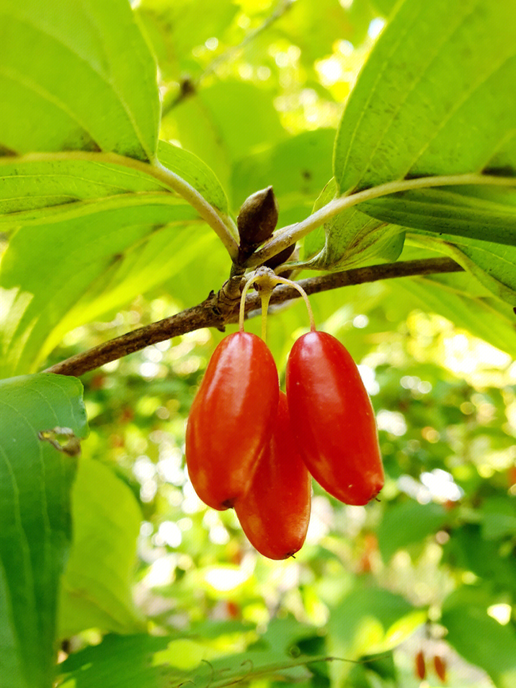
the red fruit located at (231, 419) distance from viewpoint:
5.9 cm
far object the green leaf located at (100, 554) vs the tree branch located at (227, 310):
The green leaf
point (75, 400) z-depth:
6.4 cm
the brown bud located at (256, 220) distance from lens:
7.1 cm
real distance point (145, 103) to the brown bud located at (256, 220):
1.5 cm
